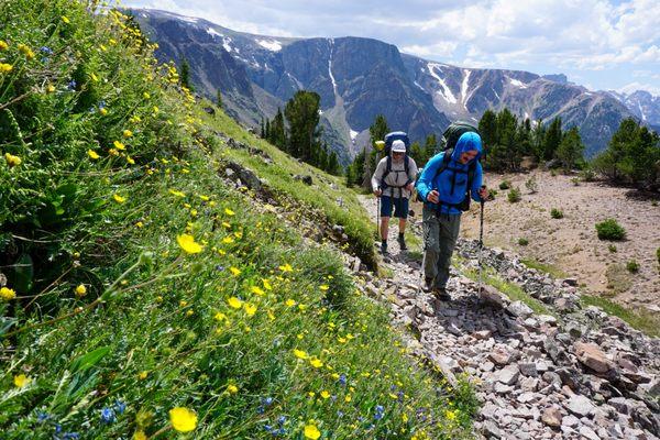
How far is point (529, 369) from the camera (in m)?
6.41
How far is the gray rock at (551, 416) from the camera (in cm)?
549.2
